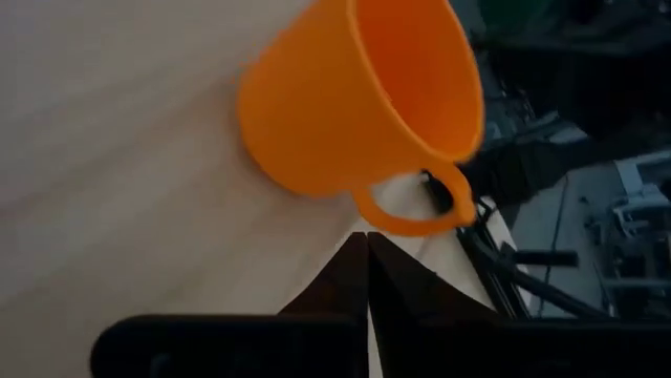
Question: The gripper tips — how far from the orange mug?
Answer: About 2 in.

